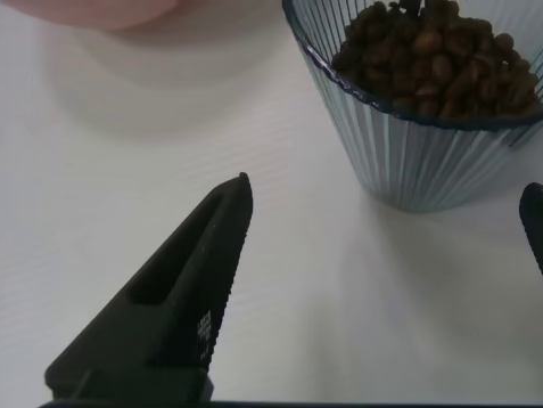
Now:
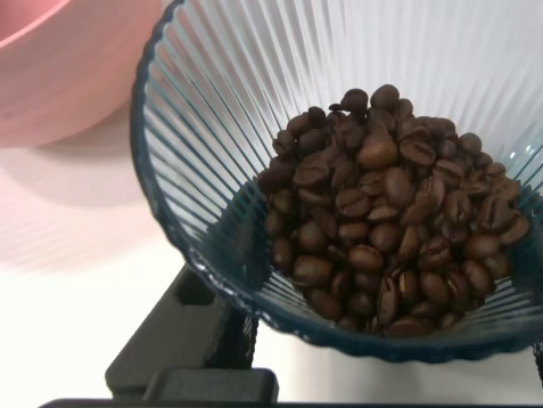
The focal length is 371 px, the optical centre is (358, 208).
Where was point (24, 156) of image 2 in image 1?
[102, 39]
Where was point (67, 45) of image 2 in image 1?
out of view
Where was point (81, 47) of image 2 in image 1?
out of view
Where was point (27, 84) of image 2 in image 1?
out of view
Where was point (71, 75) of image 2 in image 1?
out of view
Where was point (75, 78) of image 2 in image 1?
out of view
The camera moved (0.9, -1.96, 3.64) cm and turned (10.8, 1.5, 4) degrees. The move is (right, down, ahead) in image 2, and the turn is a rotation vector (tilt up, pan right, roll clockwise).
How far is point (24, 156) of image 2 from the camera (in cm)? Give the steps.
Match in image 1: (102, 39)
Lens distortion: small
Without the rotation = (102, 39) rotated by (-10.8, -1.5, -4) degrees = (95, 133)
Shift in x = 95 - 24 = 71 px
Pixels from centre = 95 - 358 = -263 px
Depth = (focal length * move right - pixels from centre * move ahead) / shift = (371 * 0.9 - (-263) * 3.64) / 71 = (333.9 - (-957.32)) / 71 = 1291.22 / 71 = 18.2 cm
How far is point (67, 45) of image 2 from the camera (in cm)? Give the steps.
Match in image 1: out of view, so can't triangulate
Depth: about 13.3 cm
